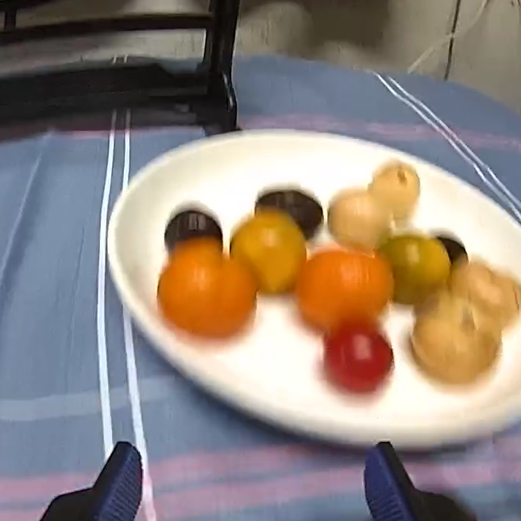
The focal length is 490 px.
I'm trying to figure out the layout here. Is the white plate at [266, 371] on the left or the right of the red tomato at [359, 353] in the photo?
Left
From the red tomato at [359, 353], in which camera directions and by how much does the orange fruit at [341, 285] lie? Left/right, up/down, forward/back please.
Left by 0.5 centimeters / up by 2.9 centimeters / forward by 1.6 centimeters
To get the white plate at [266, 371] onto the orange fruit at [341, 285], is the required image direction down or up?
Up
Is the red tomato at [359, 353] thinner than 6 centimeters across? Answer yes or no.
Yes
